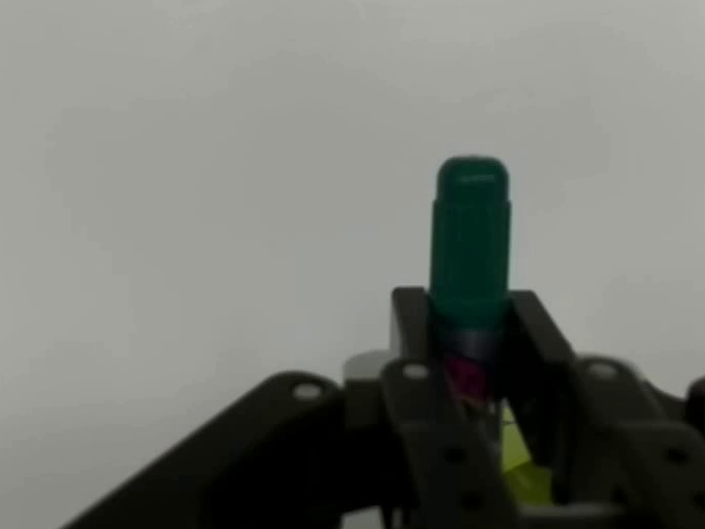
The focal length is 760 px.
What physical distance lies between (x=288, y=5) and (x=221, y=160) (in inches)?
2.67

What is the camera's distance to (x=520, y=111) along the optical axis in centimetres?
31.9

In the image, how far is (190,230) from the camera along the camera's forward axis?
311 millimetres

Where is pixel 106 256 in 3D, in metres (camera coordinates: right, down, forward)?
(-0.101, -0.003, 0.309)

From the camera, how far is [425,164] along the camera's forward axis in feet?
1.042

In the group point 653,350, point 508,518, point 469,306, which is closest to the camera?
point 508,518

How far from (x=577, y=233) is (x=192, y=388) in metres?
0.176

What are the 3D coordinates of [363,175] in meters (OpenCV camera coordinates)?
(0.005, -0.037, 0.316)

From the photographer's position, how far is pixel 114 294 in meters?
0.312

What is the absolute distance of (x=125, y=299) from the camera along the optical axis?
31.2 centimetres

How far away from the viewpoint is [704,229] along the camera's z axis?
0.333m

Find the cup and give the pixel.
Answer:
(529, 473)

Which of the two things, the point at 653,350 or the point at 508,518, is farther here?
the point at 653,350

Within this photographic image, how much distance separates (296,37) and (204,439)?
22.9 cm

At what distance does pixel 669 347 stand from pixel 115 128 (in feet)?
0.831

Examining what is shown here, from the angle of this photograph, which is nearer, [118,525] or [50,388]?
[118,525]

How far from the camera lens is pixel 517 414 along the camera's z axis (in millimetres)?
159

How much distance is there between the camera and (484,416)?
0.161 m
